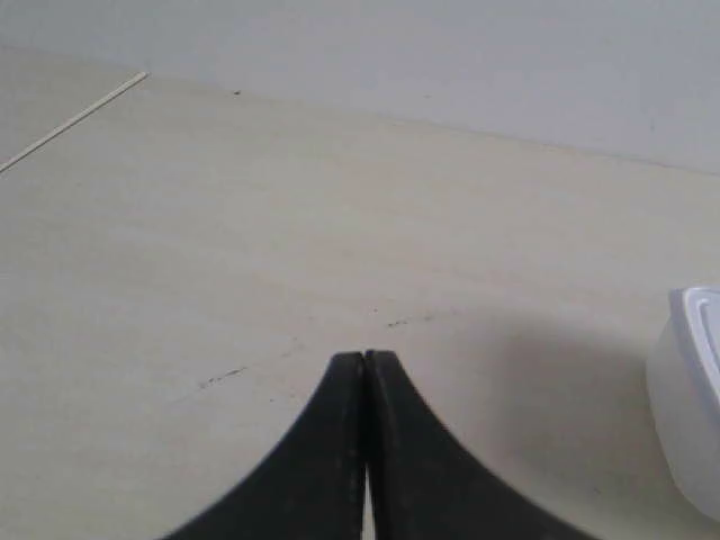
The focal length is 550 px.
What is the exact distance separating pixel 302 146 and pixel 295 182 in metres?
0.07

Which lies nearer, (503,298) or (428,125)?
(503,298)

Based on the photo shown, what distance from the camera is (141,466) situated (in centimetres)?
27.5

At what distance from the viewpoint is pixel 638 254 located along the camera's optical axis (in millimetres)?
484

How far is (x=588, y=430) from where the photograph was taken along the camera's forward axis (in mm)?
327

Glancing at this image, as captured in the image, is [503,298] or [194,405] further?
[503,298]

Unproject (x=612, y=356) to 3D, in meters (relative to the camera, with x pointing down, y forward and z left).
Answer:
(0.075, 0.378, -0.173)

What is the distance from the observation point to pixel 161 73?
2.220 ft

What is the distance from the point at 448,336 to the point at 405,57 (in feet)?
1.18

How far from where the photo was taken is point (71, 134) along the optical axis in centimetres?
53.1

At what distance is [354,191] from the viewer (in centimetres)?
51.1

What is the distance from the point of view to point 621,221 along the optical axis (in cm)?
52.6

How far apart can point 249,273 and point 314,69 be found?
0.33 m

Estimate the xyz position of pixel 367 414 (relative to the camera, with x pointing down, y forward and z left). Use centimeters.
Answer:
(2.9, 9.6, -0.2)

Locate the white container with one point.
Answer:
(687, 405)

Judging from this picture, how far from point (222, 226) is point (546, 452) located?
28.2 centimetres

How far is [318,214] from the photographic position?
47.4 cm

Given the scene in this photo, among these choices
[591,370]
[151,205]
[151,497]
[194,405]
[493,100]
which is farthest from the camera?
[493,100]

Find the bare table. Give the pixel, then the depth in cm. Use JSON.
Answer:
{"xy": [224, 248], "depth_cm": 42.0}
